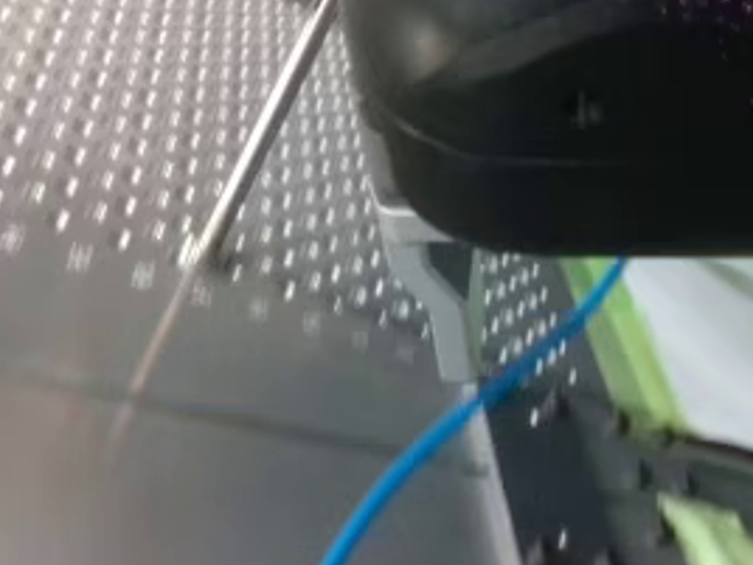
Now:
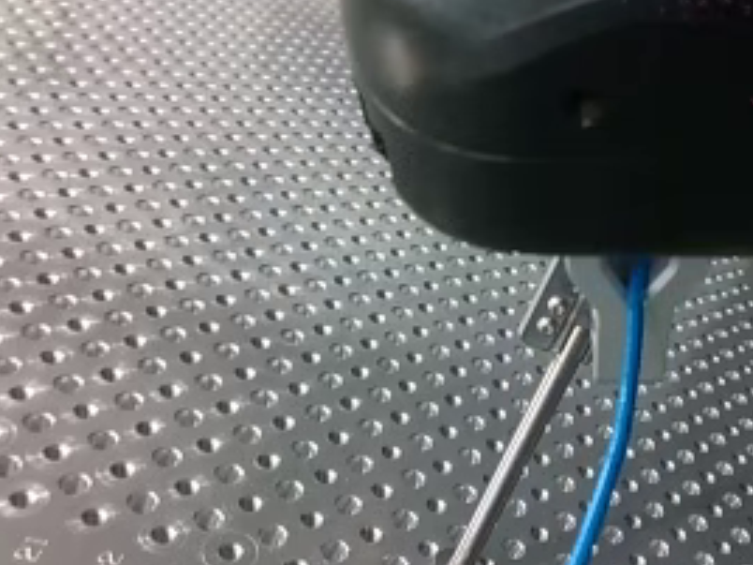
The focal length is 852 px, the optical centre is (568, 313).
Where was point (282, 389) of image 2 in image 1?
[15, 80]
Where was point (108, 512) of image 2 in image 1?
out of view
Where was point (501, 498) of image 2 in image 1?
[256, 161]
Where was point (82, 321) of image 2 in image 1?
out of view
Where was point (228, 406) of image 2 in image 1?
out of view
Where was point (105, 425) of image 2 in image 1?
out of view
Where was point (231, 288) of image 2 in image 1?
out of view
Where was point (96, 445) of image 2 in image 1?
out of view
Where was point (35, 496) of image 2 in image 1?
out of view
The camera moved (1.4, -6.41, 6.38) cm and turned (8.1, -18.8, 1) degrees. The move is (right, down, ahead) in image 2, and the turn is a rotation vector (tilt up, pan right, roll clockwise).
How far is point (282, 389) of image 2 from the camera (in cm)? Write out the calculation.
Match in image 1: (15, 80)
Lens distortion: small
Without the rotation = (15, 80) rotated by (-8.1, 18.8, -1) degrees = (359, 234)
Parallax in y = 234 − 389 = -155 px
Pixels from centre = 234 − 313 = -79 px
Depth = (focal length × move down − pixels from centre × move ahead) ÷ parallax = (852 × (-6.41) − (-79) × 6.38) ÷ (-155) = (-5461.32 − (-504.02)) ÷ (-155) = -4957.3 ÷ (-155) = 32.0 cm
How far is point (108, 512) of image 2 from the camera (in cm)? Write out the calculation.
Match in image 1: out of view, so can't triangulate
Depth by eye ≈ 25.6 cm
